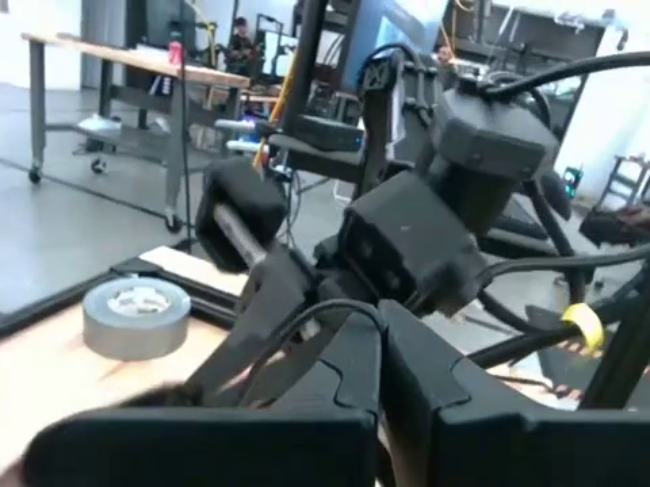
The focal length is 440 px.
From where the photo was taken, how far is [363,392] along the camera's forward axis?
6.2 cm

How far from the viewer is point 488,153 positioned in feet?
0.68

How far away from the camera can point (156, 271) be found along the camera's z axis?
74.4 cm

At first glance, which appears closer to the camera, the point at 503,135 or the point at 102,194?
the point at 503,135

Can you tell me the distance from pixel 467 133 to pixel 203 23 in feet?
12.92

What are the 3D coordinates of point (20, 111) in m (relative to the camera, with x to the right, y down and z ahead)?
(-2.994, -1.301, 4.393)

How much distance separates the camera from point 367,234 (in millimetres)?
182

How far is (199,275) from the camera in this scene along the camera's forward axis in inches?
31.10

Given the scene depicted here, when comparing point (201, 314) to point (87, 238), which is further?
point (87, 238)

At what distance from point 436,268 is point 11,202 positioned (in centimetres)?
308.5

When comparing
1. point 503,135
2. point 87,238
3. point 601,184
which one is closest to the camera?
point 503,135

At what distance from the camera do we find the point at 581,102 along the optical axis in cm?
497.5

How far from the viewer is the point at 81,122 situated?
3.10 metres

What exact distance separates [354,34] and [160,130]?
283.0 cm

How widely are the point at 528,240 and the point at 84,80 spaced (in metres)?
5.29

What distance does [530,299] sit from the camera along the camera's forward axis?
292.5 centimetres

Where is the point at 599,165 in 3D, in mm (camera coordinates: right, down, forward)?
(3261, -926, 5079)
